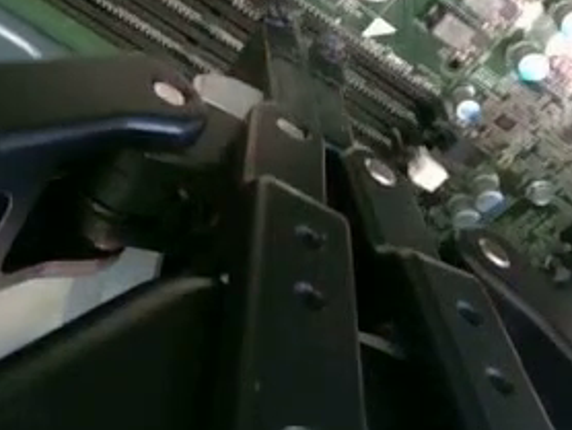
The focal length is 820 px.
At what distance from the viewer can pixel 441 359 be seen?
0.088 meters

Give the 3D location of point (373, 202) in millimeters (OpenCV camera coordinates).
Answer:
(12, -2, 116)

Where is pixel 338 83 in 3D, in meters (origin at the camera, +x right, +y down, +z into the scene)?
(0.009, -0.024, 0.148)

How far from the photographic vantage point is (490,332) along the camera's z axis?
0.095 metres

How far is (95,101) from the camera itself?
101mm

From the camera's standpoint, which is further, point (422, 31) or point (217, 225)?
point (422, 31)

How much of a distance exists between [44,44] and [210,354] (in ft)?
0.488

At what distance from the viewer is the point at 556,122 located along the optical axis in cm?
23.2

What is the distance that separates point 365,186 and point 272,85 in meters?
0.026

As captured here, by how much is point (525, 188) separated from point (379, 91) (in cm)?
5.8

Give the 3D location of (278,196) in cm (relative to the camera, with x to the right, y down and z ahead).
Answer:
(-0.1, -0.2, 9.8)

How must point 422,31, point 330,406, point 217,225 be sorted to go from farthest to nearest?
1. point 422,31
2. point 217,225
3. point 330,406

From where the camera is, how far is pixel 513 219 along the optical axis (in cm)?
25.3

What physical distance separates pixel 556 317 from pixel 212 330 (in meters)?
0.053

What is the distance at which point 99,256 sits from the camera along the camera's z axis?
10.9cm

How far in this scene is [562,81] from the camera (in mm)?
223

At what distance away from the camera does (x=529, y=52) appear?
0.210 metres

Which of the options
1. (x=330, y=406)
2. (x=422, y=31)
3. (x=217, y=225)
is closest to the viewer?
(x=330, y=406)

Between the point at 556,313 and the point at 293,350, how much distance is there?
52 millimetres

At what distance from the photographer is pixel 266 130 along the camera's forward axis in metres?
0.115

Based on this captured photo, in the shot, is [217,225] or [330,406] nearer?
[330,406]

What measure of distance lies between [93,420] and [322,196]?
1.93 inches

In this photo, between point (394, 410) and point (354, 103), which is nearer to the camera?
point (394, 410)
